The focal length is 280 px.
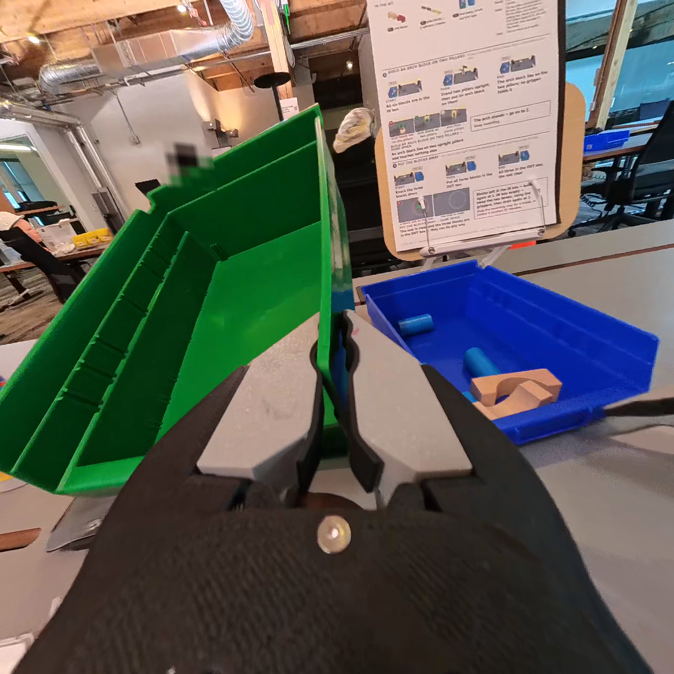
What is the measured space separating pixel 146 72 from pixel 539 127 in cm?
648.6

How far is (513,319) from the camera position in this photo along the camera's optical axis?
418mm

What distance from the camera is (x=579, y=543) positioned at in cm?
22.7

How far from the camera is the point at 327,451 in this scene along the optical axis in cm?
14.2

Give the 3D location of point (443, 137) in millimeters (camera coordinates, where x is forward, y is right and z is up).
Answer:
(470, 177, 331)

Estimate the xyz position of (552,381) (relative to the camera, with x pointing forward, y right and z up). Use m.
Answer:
(0.314, 0.240, -0.049)

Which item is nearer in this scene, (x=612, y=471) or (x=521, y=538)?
(x=521, y=538)

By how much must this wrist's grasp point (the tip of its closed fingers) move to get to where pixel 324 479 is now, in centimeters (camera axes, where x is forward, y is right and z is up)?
(15.6, -1.4, -17.0)

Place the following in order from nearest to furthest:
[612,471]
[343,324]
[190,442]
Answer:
[190,442], [343,324], [612,471]

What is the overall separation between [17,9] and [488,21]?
627.0 cm

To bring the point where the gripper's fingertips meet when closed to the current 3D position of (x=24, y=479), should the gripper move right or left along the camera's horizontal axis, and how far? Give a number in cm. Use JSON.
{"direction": "left", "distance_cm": 17.6}

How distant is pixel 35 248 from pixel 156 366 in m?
2.702

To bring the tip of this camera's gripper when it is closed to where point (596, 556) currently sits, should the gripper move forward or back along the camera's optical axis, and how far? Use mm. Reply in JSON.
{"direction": "forward", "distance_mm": 66}

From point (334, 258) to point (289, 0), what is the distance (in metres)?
6.804

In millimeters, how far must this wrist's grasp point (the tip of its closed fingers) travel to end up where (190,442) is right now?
99

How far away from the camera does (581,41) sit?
4.899 meters

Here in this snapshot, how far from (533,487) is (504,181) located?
575 mm

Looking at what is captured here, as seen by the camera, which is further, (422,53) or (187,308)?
(422,53)

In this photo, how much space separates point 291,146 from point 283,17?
6.017m

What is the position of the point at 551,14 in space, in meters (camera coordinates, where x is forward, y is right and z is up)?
(0.428, 0.325, 0.489)

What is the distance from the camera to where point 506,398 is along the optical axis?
0.327 metres

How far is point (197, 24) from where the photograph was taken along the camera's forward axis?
3.965 meters

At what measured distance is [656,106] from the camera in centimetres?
397.2

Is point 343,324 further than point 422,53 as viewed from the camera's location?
No

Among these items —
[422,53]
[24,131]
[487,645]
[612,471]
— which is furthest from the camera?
[24,131]

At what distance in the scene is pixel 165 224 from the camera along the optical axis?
0.300 metres

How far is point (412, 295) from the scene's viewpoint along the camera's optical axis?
0.495 meters
